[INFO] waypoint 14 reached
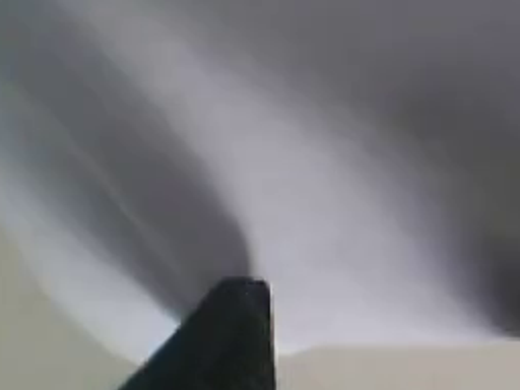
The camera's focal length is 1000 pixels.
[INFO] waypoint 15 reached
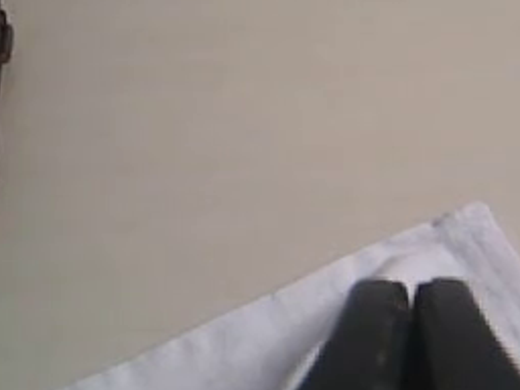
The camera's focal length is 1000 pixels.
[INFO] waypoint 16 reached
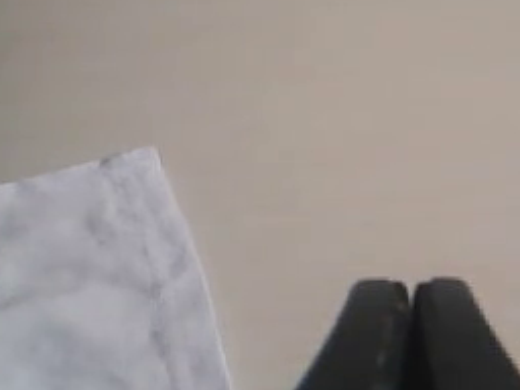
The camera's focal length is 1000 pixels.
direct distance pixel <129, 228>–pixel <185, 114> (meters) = 0.091
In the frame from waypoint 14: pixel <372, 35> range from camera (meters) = 0.141
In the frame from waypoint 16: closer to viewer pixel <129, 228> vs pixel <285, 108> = pixel <129, 228>
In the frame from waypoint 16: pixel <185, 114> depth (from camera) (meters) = 0.517
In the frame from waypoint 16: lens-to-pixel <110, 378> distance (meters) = 0.375
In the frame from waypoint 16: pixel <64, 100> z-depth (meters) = 0.535
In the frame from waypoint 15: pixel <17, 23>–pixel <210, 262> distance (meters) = 0.254
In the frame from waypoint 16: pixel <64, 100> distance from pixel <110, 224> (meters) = 0.113
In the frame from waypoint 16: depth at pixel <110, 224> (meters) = 0.448
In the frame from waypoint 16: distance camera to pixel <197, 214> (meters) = 0.451
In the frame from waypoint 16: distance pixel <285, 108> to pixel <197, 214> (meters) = 0.091
